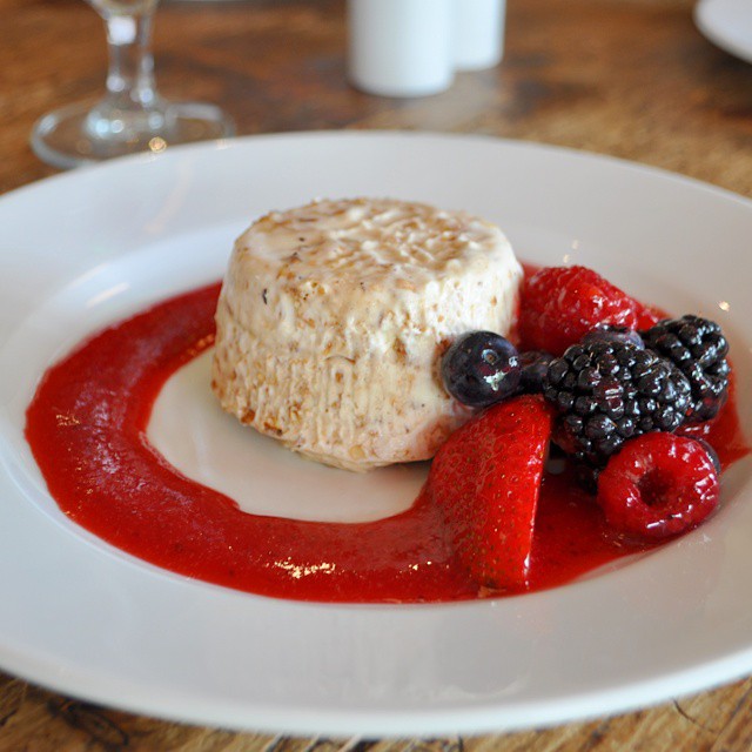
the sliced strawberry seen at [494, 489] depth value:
0.31 meters
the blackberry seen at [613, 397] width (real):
0.02 meters
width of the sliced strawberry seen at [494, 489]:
0.02 meters
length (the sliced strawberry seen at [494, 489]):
0.04 meters
